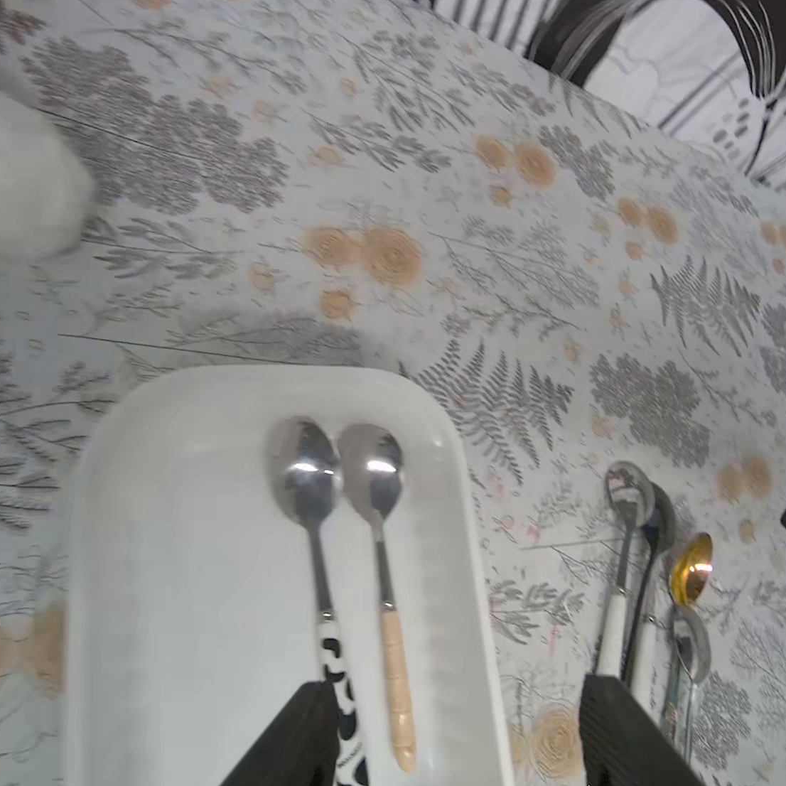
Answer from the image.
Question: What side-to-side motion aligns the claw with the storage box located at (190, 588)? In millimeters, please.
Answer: left: 129 mm

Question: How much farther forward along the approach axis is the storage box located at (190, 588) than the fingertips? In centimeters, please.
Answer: ~11.4 cm

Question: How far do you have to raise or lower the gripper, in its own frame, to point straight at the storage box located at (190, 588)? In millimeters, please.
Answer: down: 85 mm

